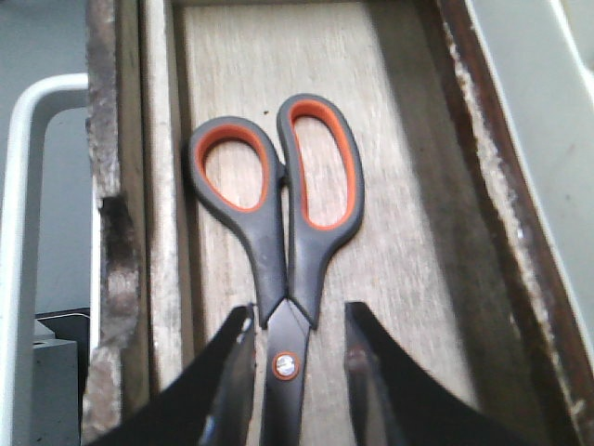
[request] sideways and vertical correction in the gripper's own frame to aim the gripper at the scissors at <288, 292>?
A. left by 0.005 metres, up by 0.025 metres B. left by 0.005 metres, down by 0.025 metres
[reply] B
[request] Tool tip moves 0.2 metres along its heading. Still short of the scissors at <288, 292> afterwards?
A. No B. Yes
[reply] A
